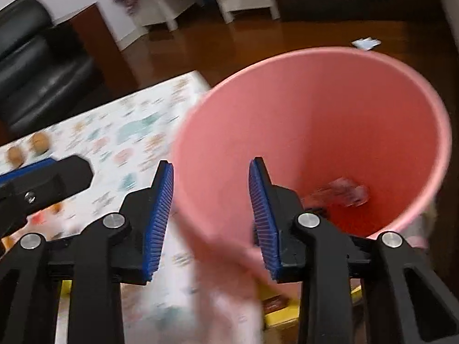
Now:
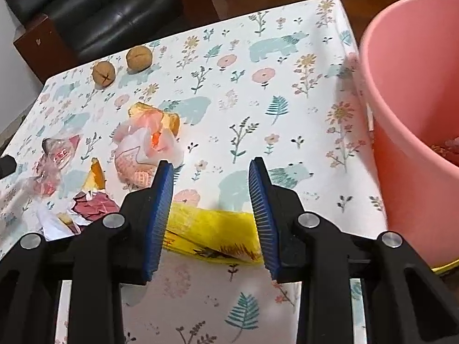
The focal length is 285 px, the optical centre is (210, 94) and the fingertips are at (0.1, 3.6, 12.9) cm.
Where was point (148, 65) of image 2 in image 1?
[47, 148]
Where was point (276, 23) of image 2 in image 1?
[141, 105]
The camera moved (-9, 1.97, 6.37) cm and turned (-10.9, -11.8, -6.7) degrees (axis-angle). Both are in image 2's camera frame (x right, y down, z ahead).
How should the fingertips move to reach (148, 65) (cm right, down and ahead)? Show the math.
Match in image 1: (47, 148)
Lens distortion: too large to triangulate
Depth by eye ≈ 37.3 cm
Right of the camera ≈ -8.3 cm
Down from the camera ≈ -3.9 cm
From the fingertips = (right, down, depth) − fingertips = (-8.3, -3.9, 37.3) − (0.1, 3.6, 12.9) = (-8.4, -7.5, 24.4) cm
Between the fingers? no
